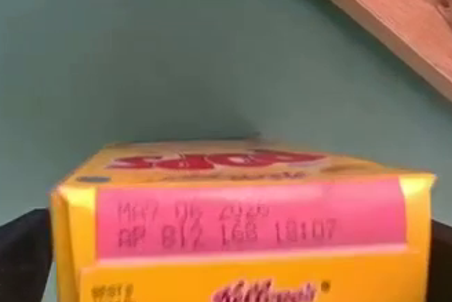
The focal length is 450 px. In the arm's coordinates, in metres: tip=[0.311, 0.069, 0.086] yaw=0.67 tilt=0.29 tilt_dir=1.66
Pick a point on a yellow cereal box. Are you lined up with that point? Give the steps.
Yellow cereal box: pixel (243, 244)
Spot straight below the gripper: (222, 228)
Offset right in the image ≈ -0.006 m (as if seen from straight overhead; perspective puts the point's pixel right of the landing spot)
Offset up in the image ≈ 0.007 m (as if seen from straight overhead; perspective puts the point's pixel below the landing spot)
Image right, in the arm's axes = (cos(yaw), sin(yaw)) = (cos(0.67), sin(0.67)) = (0.784, 0.621)
Image up, in the arm's axes = (-sin(yaw), cos(yaw)) = (-0.621, 0.784)
Move = offset right * image right + offset up * image up = -0.006 * (0.784, 0.621) + 0.007 * (-0.621, 0.784) = (-0.009, 0.002) m
Goal = tip + move = (0.311, 0.069) + (-0.009, 0.002) = (0.302, 0.071) m
Distance to move = sqrt((-0.009)^2 + 0.002^2) = 0.009 m
Lined up (within 0.02 m)? 0.009 < 0.02, so yes
